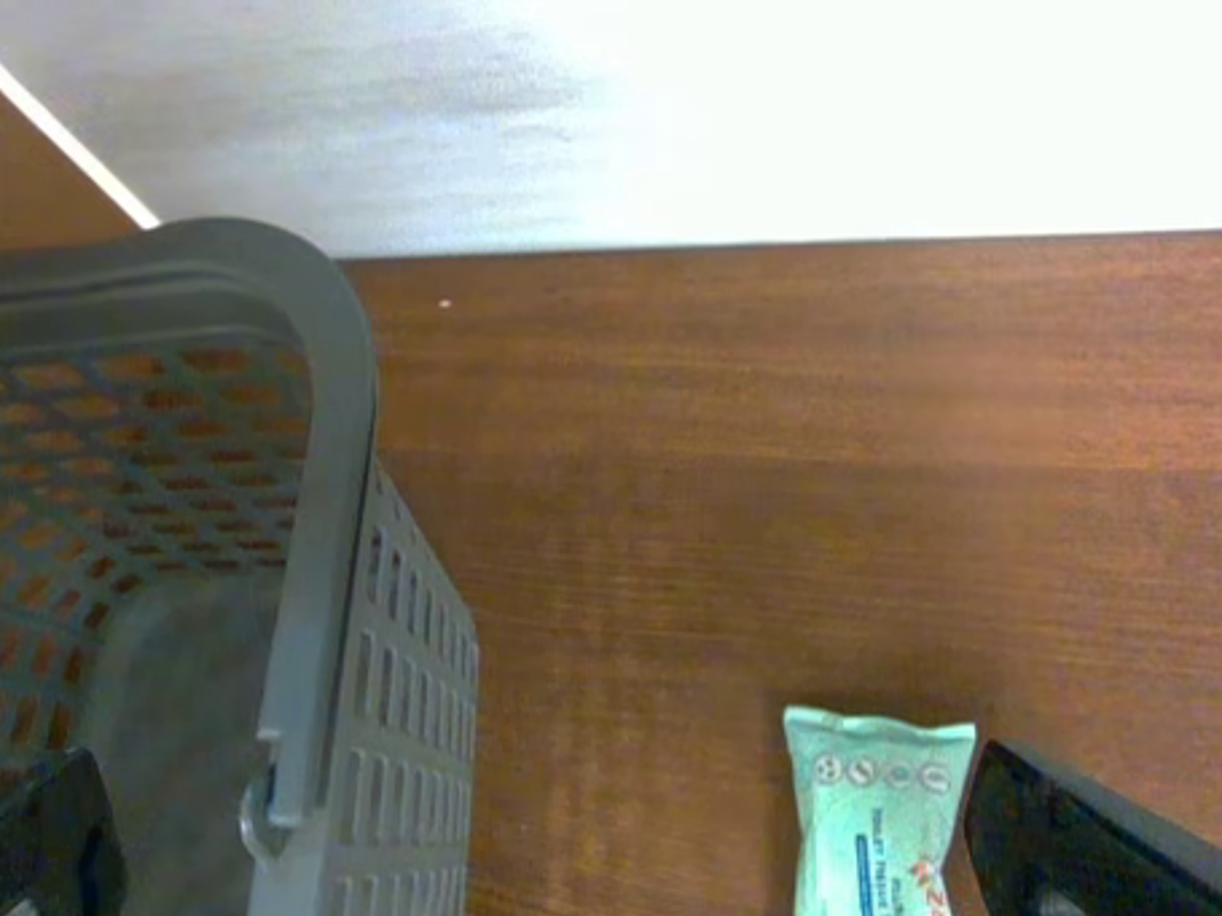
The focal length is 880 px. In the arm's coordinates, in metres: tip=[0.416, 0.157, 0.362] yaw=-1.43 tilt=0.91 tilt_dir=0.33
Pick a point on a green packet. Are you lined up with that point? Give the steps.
Green packet: at (879, 766)
Spot straight below the gripper: (720, 866)
Error right in the image: about 0.075 m
Error up in the image: about 0.041 m
Image right, in the arm's axes = (cos(yaw), sin(yaw)) = (cos(-1.43), sin(-1.43)) = (0.140, -0.990)
Image up, in the arm's axes = (-sin(yaw), cos(yaw)) = (0.990, 0.140)
Move = error right * image right + error up * image up = 0.075 * (0.140, -0.990) + 0.041 * (0.990, 0.140) = (0.051, -0.069) m
New position = tip + move = (0.416, 0.157) + (0.051, -0.069) = (0.467, 0.088) m
Distance to move = sqrt(0.051^2 + (-0.069)^2) = 0.086 m
Lined up (within 0.02 m)? 0.086 >= 0.02, so no
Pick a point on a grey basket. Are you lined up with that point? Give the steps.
Grey basket: at (49, 533)
Spot straight below the gripper: (720, 866)
Error right in the image: about -0.331 m
Error up in the image: about 0.158 m
Image right, in the arm's axes = (cos(yaw), sin(yaw)) = (cos(-1.43), sin(-1.43)) = (0.140, -0.990)
Image up, in the arm's axes = (-sin(yaw), cos(yaw)) = (0.990, 0.140)
Move = error right * image right + error up * image up = -0.331 * (0.140, -0.990) + 0.158 * (0.990, 0.140) = (0.110, 0.350) m
New position = tip + move = (0.416, 0.157) + (0.110, 0.350) = (0.526, 0.507) m
Distance to move = sqrt(0.110^2 + 0.350^2) = 0.367 m
Lined up (within 0.02 m)? 0.367 >= 0.02, so no
